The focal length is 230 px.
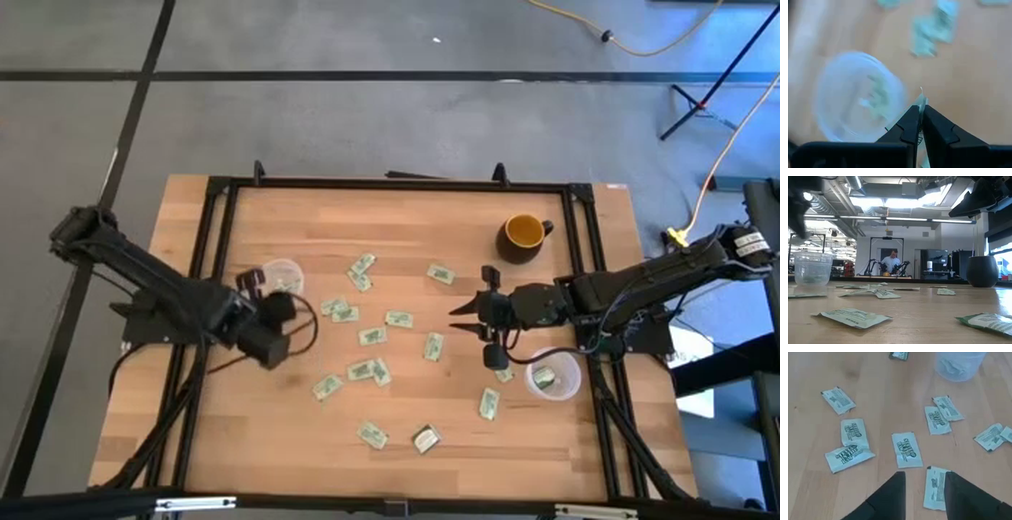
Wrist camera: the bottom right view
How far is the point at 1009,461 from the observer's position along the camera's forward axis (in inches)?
13.35

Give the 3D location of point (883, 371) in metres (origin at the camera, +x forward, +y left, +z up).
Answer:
(0.459, 0.032, 0.122)

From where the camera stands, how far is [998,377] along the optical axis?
1.575 feet

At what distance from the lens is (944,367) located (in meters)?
0.454

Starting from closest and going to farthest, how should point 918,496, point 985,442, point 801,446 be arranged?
point 918,496
point 801,446
point 985,442

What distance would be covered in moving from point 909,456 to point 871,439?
2.42 inches

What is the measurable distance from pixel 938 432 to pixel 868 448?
0.113m

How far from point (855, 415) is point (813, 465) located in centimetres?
10.7

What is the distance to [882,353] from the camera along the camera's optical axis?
50.2 centimetres

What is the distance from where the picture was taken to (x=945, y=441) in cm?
35.5

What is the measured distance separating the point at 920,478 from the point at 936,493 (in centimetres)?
2.9

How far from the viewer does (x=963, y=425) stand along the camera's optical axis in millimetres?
381

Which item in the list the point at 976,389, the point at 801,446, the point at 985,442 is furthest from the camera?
the point at 976,389

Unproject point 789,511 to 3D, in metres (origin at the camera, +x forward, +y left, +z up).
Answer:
(0.266, 0.127, -0.087)

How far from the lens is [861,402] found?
396 mm

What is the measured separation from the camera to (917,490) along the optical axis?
296mm

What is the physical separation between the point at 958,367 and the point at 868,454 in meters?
0.244

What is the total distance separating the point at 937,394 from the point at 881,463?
0.180m

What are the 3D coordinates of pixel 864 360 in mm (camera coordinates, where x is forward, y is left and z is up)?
(481, 71, 151)

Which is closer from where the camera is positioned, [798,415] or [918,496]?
[918,496]

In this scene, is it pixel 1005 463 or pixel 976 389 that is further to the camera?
pixel 976 389

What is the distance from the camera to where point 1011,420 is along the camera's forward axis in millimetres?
399
